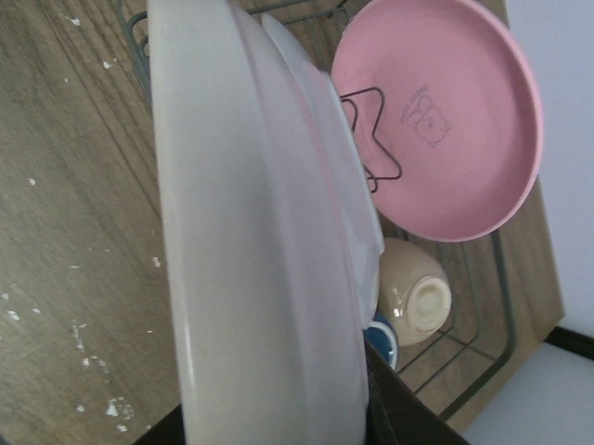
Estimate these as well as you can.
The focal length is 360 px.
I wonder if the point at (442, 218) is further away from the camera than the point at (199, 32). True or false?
True.

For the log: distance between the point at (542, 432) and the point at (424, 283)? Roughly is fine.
The straight-line distance between the point at (542, 432) and the point at (424, 283) is 43 cm.

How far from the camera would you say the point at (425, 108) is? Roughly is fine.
The point at (425, 108) is at a depth of 29 cm.

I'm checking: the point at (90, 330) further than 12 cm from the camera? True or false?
True.

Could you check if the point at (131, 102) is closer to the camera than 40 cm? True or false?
True.

